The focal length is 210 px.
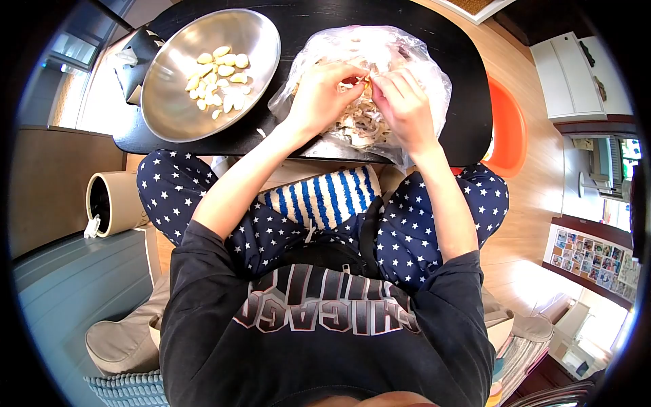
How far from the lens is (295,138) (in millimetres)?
238

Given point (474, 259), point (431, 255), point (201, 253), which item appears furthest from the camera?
point (431, 255)

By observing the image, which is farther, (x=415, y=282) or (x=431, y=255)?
(x=415, y=282)

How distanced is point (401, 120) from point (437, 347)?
0.924 feet

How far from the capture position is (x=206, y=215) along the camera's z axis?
0.253 meters

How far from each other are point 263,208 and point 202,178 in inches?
5.36

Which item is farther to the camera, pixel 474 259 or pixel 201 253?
pixel 474 259

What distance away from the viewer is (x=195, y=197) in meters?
0.292

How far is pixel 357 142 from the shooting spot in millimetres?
331

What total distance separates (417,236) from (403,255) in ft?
0.166

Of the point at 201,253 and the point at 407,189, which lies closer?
the point at 201,253

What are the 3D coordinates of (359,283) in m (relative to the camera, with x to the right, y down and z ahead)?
(0.049, 0.112, 0.307)

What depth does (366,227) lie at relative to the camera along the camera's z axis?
0.463 m

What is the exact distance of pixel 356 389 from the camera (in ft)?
0.478

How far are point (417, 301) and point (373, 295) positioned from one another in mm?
76

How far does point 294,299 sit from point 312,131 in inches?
9.07

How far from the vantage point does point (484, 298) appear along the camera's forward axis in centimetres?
74.7

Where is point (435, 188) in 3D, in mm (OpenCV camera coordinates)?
(153, -32, 267)

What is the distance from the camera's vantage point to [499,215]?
286mm

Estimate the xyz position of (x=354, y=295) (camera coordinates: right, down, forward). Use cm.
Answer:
(4.1, 12.9, 30.0)

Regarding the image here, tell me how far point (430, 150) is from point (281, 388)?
329mm

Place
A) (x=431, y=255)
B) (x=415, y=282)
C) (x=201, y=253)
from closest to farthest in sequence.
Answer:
(x=201, y=253)
(x=431, y=255)
(x=415, y=282)

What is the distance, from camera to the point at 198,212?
0.851ft
